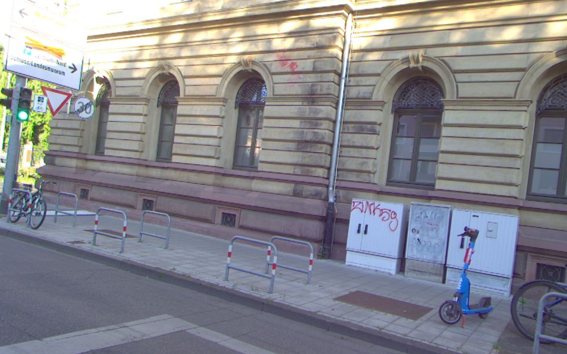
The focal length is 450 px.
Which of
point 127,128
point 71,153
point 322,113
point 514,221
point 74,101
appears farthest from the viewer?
point 71,153

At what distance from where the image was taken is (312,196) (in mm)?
10511

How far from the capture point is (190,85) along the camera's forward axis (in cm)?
1318

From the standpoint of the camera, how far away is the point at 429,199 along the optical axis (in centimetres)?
969

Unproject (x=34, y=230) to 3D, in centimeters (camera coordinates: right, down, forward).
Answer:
(-534, 113, 1005)

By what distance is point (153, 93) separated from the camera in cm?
1433

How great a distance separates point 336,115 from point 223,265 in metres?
4.48

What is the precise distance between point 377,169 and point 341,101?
5.79 feet

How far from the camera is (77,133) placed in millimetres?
15950

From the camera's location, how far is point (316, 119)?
10.7m

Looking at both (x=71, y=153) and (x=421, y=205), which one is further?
(x=71, y=153)

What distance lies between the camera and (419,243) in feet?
28.7

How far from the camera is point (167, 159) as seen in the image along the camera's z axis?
14.2 m

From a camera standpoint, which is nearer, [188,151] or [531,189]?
[531,189]

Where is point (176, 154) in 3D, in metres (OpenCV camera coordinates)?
(-3.04, -0.60, 13.20)

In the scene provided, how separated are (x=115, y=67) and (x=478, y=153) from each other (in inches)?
455

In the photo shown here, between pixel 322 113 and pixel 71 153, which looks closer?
pixel 322 113

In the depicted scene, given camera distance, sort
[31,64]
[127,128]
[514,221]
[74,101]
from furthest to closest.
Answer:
[127,128]
[74,101]
[31,64]
[514,221]

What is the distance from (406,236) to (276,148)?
3.81 meters

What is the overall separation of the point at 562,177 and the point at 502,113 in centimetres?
166

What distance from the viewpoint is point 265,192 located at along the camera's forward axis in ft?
36.9

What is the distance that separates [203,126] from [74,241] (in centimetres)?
469

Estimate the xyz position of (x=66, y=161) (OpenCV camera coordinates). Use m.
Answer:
(-7.44, -0.50, 16.09)
